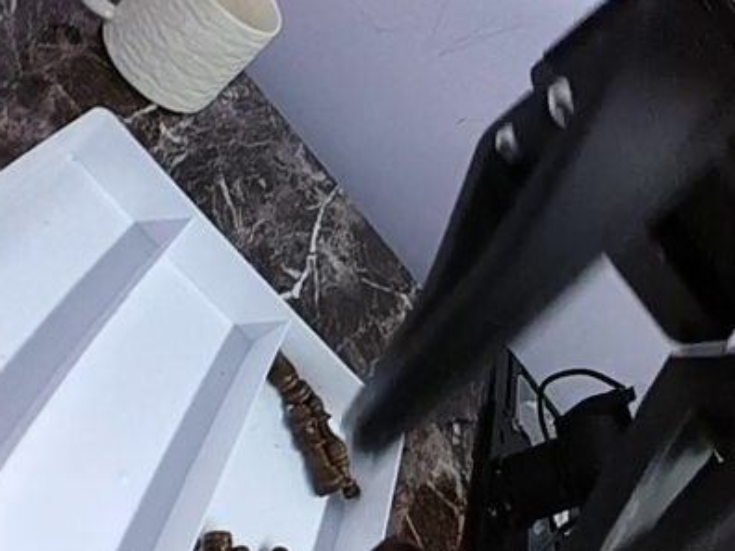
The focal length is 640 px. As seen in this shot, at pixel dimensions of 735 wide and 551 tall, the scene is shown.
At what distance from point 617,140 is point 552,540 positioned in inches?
21.13

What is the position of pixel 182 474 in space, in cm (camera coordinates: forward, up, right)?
(28.5, -9.3, -8.9)

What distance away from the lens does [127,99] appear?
0.390m

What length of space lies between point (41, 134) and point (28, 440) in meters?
0.174

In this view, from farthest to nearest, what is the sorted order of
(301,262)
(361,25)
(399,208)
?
(399,208) → (361,25) → (301,262)

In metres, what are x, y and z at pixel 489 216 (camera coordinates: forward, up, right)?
(0.122, 0.012, 0.023)

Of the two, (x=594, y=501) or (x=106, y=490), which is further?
(x=106, y=490)

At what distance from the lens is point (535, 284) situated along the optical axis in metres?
0.084

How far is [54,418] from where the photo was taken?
0.244m

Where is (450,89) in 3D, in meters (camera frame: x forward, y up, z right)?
(0.583, 0.176, 0.076)

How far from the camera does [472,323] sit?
0.278ft

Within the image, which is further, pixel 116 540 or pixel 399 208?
pixel 399 208

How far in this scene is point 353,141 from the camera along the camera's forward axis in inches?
24.69

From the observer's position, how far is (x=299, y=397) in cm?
36.8

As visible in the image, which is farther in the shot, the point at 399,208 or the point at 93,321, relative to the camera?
the point at 399,208

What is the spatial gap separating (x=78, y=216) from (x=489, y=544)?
369mm

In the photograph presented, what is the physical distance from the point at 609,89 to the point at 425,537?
39.2 centimetres

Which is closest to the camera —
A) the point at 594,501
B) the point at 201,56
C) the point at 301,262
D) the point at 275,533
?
the point at 594,501

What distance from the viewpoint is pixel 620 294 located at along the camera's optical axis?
0.649 metres

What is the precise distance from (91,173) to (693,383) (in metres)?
0.311

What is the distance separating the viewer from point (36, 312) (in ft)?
0.861

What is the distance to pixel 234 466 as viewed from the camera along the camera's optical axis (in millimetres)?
313

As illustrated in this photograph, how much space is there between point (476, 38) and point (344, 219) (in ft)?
0.680
